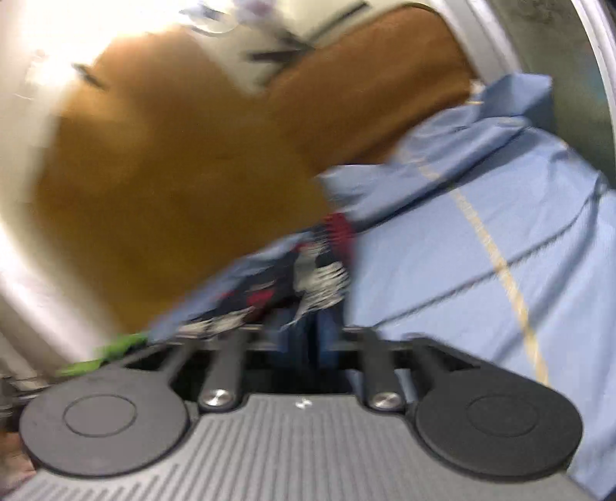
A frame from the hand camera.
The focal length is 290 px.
Compute the depth of the point at 394,202 in camera coordinates.
(A) 64.1 cm
(B) 31.9 cm
(C) 128.8 cm
(B) 31.9 cm

Which of the point at 368,111 and the point at 210,224 is at the greater distance from the camera?
(A) the point at 368,111
(B) the point at 210,224
(B) the point at 210,224

which one is more distant the point at 299,137 or the point at 118,310
(A) the point at 299,137
(B) the point at 118,310
(B) the point at 118,310

depth from camera for the point at 200,131
(A) 22.1 cm
(B) 38.3 cm
(C) 7.4 cm
(D) 12.8 cm
(B) 38.3 cm

Looking at this photo, what's the depth of the point at 362,140?
(A) 39.6 cm
(B) 22.3 cm
(A) 39.6 cm

How much is the distance from the point at 200,131 to the point at 210,224?
(A) 15.4 cm
(B) 33.9 cm
(A) 15.4 cm

